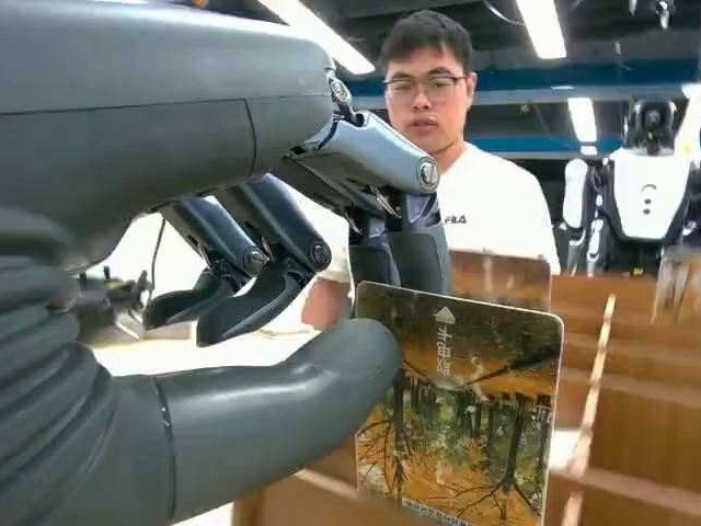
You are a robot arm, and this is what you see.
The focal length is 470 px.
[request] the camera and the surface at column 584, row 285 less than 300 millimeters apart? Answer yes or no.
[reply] Yes.
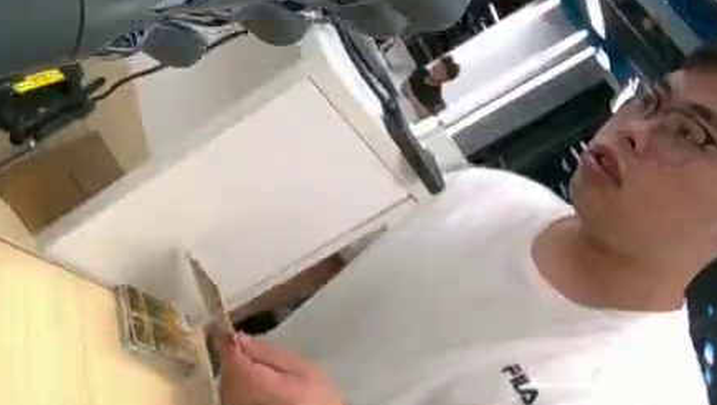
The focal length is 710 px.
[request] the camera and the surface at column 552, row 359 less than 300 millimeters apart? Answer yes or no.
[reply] No.
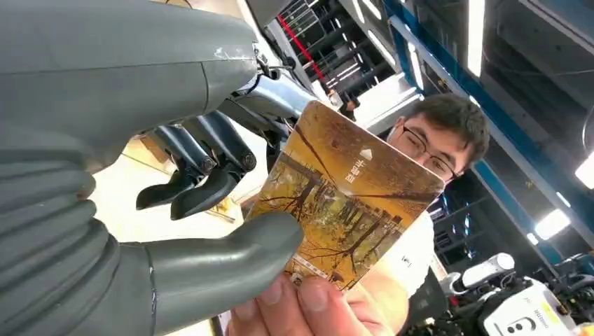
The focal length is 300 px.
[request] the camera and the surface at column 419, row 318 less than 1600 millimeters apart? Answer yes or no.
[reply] Yes.
